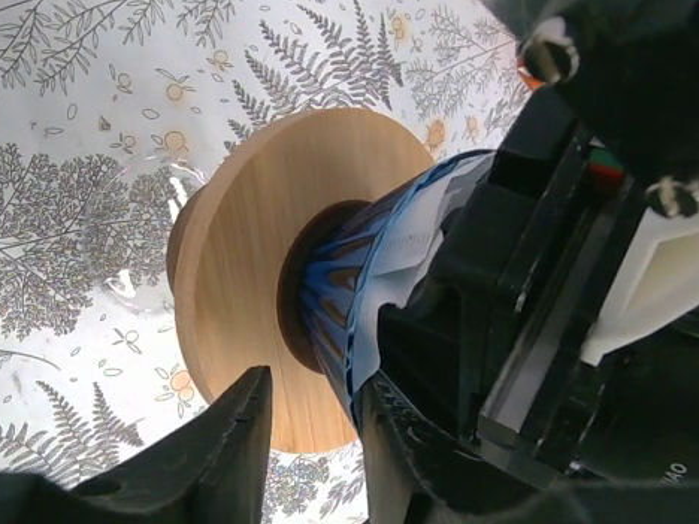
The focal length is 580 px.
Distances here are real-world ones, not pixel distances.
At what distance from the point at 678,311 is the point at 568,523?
0.065 metres

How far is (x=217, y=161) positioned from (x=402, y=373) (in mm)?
213

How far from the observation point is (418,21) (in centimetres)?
41.4

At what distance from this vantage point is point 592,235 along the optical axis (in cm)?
10.6

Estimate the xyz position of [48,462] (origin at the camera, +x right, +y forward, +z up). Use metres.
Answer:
(-0.152, 0.280, -0.101)

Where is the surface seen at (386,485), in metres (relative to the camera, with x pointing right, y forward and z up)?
(0.005, 0.082, -0.032)

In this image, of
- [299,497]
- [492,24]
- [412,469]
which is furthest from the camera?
[492,24]

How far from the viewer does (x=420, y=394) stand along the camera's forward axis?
14.4 centimetres

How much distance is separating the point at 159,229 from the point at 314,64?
139mm

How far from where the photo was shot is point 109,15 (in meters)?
0.272

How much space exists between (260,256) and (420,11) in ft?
0.991

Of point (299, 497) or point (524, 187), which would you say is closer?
point (524, 187)

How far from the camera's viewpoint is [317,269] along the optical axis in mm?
175

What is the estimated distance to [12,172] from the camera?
252 mm

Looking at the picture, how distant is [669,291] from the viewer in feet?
0.285

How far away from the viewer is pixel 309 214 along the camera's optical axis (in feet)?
0.607

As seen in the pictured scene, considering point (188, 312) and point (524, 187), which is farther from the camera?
point (188, 312)

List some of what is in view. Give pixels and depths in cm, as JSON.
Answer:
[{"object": "cone", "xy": [356, 290], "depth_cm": 14.1}]
